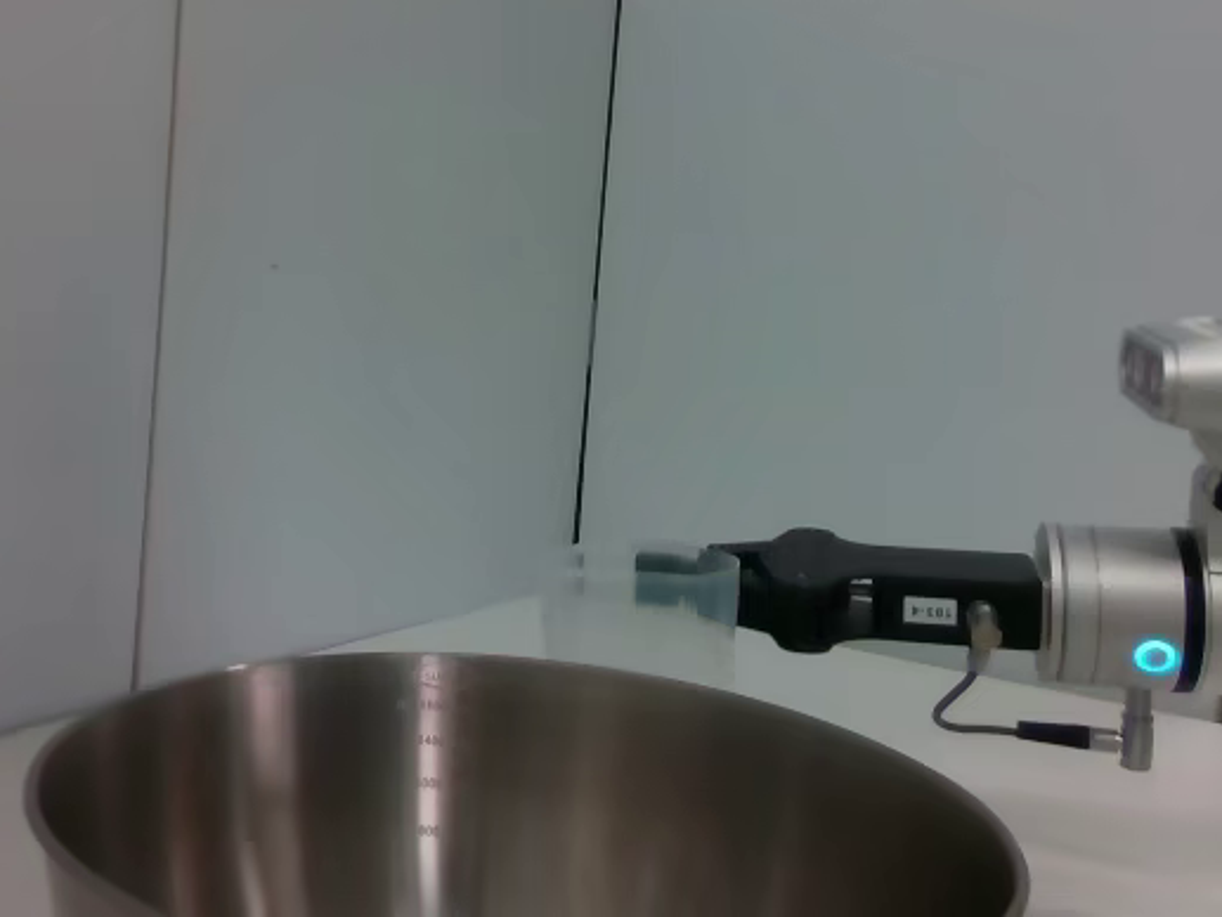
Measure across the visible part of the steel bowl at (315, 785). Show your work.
Real size ≈ 21.5 cm
Edge pixels: (29, 785), (956, 785)
Size in the image = 956 − 29 = 927 px
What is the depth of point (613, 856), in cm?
40.9
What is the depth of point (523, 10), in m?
0.886
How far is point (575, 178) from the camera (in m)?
0.955
